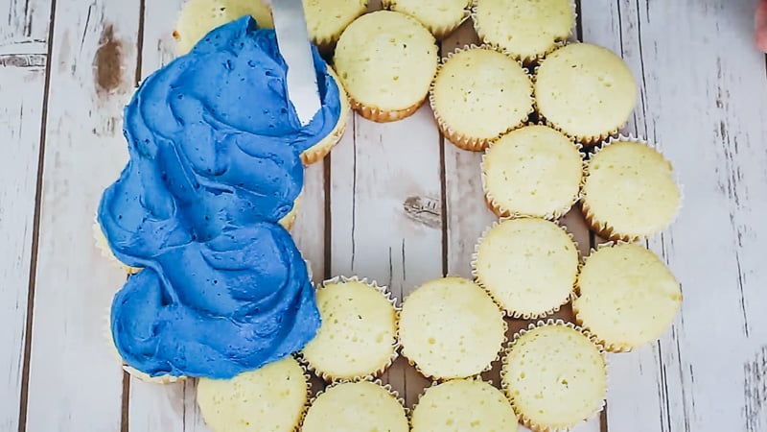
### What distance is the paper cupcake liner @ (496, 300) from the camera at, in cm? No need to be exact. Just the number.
92

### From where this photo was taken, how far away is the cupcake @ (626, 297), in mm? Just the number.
899

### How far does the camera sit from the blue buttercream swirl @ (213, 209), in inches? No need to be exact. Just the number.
35

